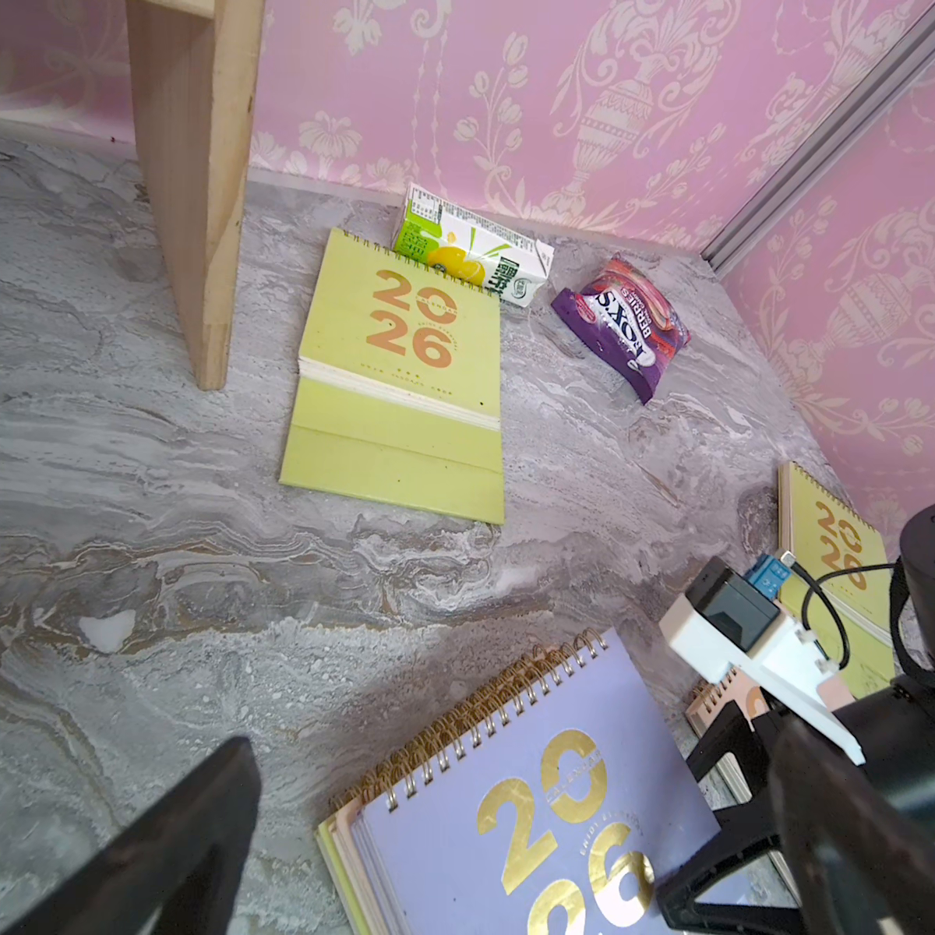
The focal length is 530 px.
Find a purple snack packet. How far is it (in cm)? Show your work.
Position in the image: (620, 316)
Edge pixels: (590, 284), (668, 365)
Size in pixels = √((668 − 590)² + (365 − 284)²) = 112 px
True size ≈ 11.1 cm
Depth = focal length × true size ÷ size in pixels = 530 × 11.1 ÷ 112 = 52.5 cm
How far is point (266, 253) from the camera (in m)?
0.40
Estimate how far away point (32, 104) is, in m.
0.36
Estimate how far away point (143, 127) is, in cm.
33.6
